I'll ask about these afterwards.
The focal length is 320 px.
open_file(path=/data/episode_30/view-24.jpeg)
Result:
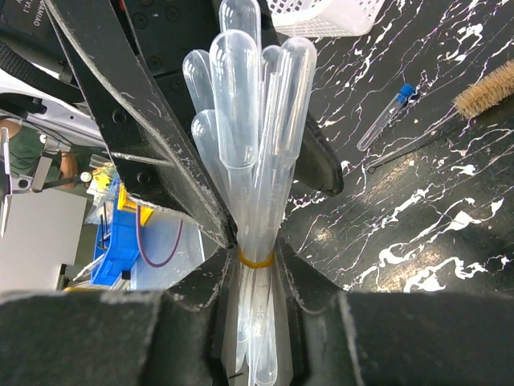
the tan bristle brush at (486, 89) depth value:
27.3cm
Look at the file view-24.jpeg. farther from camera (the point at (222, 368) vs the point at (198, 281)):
the point at (198, 281)
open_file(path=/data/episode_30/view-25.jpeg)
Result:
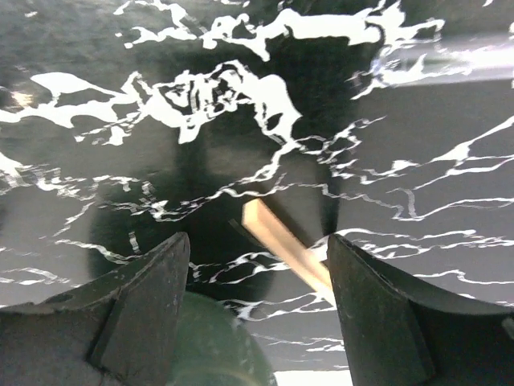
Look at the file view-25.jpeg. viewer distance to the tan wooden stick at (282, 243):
14.1cm
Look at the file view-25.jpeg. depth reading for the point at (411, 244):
15.3cm
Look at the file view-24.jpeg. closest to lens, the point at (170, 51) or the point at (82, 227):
the point at (170, 51)
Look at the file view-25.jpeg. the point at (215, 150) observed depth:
11.7cm
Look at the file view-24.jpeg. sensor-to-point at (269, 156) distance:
10.7cm
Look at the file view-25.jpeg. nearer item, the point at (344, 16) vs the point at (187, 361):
the point at (344, 16)
